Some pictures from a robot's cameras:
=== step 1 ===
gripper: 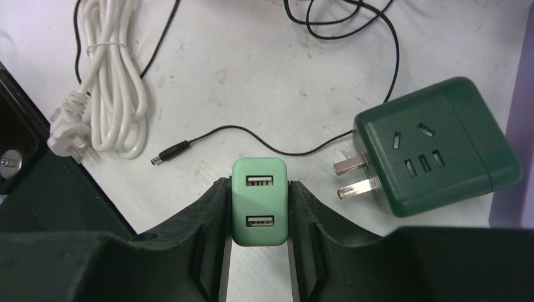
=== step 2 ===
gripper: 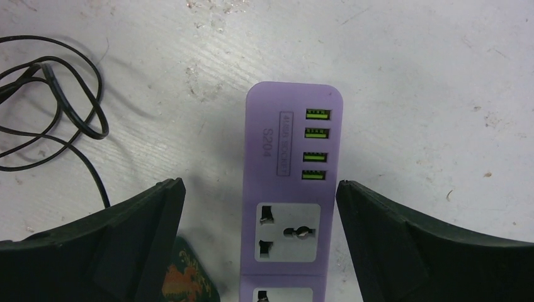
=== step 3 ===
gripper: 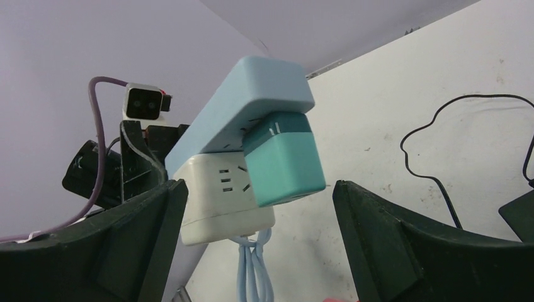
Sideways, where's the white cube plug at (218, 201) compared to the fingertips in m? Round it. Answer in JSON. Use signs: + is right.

{"right_m": -0.03}

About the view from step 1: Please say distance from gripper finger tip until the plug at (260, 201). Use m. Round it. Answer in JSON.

{"result_m": 0.03}

